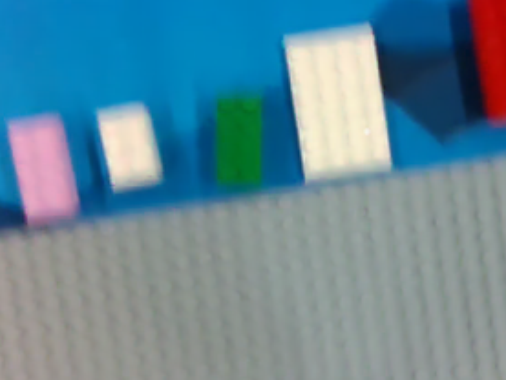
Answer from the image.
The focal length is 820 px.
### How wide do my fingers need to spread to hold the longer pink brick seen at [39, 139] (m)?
0.018 metres

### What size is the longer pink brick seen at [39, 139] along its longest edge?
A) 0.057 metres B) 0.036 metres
B

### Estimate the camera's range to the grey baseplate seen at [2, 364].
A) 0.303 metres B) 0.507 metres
A

